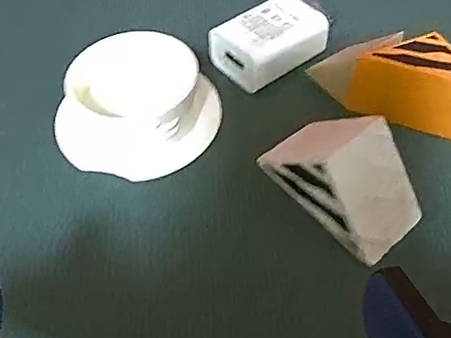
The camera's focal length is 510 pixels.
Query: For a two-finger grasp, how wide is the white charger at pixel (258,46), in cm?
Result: 3.0
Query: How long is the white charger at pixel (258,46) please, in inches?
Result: 2.0
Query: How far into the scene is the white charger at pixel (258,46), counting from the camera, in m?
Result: 0.201
